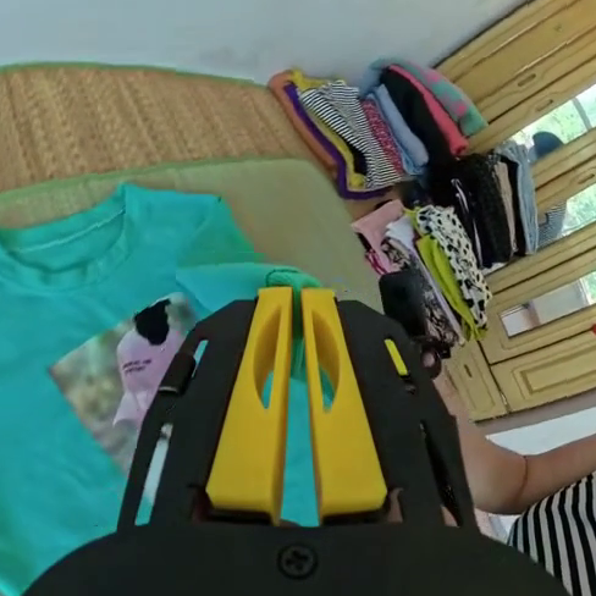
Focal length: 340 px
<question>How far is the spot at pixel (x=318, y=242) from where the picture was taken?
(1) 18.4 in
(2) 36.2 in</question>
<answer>2</answer>
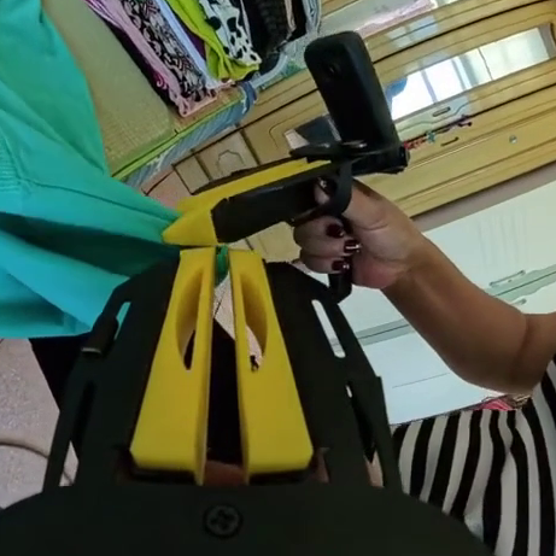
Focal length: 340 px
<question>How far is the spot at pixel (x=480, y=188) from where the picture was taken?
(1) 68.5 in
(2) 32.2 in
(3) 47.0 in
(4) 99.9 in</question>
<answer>1</answer>
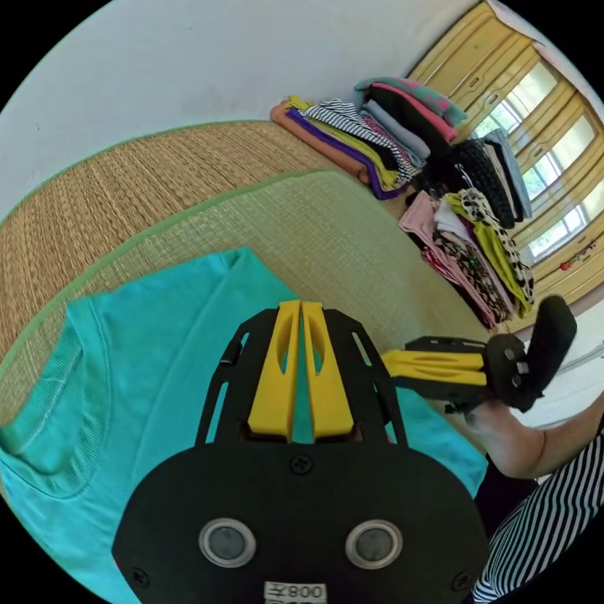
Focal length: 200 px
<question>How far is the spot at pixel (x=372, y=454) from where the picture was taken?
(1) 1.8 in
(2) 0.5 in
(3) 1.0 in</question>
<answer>1</answer>
